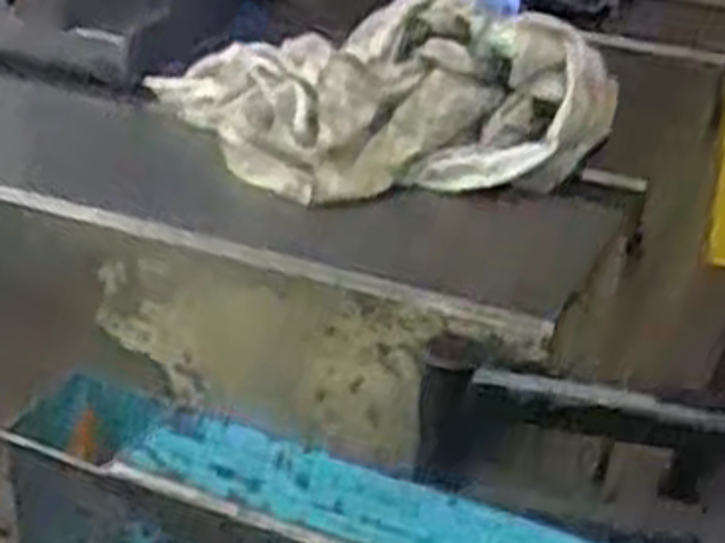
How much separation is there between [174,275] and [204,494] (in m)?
0.241

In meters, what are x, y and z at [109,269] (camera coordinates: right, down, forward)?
(-0.112, -0.001, 0.637)

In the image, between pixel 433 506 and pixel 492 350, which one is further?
pixel 492 350

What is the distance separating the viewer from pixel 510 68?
2.019 feet

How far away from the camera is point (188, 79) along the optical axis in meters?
0.670

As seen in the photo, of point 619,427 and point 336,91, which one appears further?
point 336,91

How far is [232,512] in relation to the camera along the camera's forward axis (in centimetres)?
38.4

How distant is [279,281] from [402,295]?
52 millimetres

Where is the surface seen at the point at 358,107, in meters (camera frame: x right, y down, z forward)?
(-0.002, -0.071, 0.624)

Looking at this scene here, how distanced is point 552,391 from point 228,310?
14.9 centimetres

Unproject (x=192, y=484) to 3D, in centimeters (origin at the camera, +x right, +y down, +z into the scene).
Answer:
(-4.6, 5.8, 39.2)

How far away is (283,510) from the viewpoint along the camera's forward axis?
38.2cm

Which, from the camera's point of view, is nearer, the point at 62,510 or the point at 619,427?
the point at 62,510

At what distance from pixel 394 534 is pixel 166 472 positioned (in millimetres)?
67

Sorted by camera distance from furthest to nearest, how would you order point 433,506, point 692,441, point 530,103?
point 530,103
point 692,441
point 433,506

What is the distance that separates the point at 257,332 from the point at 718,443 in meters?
0.195

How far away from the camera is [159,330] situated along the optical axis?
642 mm

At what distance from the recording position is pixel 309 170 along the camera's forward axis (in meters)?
0.624

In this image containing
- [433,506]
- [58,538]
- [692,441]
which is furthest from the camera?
[692,441]

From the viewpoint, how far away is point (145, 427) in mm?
414

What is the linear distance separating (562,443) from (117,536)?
0.227 m

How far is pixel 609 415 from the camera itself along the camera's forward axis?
55.1 centimetres

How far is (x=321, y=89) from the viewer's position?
2.080 ft
